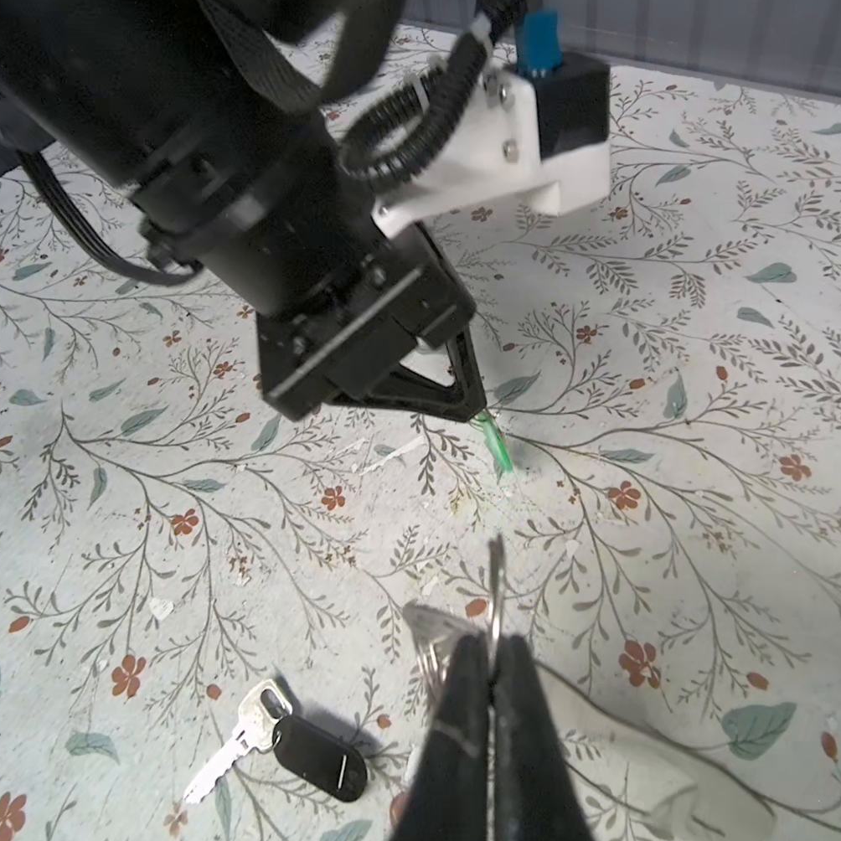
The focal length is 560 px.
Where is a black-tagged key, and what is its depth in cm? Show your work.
Position in the image: (308, 751)
Opposite edges: (274, 731), (365, 785)
Span in pixels = √((365 - 274)² + (785 - 731)²) = 106 px
Physical span ≈ 4.7 cm
Depth = focal length × physical span / span in pixels = 560 × 4.7 / 106 = 24.8 cm
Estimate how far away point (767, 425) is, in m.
0.32
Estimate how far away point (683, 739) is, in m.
0.24
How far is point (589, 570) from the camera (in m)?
0.28
